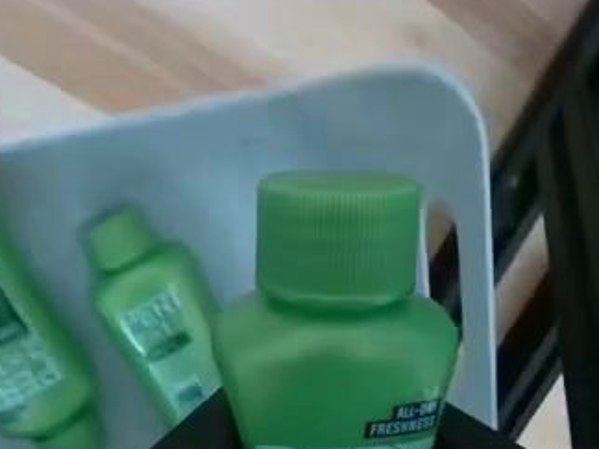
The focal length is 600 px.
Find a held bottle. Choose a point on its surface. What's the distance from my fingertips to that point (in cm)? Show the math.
Where the fingertips would meet: pixel (327, 410), depth ≈ 10.9 cm
Held bottle: pixel (337, 416), depth ≈ 7.9 cm
Ahead = object depth - fingertip depth = 7.9 - 10.9 = -3.0 cm
Right of the fingertips ≈ -0.2 cm
Down from the fingertips ≈ -0.4 cm
Straight-line distance = sqrt(ahead^2 + right^2 + down^2) = sqrt((-3.0)^2 + (-0.2)^2 + (-0.4)^2) = 3.0 cm
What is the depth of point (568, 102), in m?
0.22
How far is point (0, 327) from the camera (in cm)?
18.6
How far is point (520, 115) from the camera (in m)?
0.24
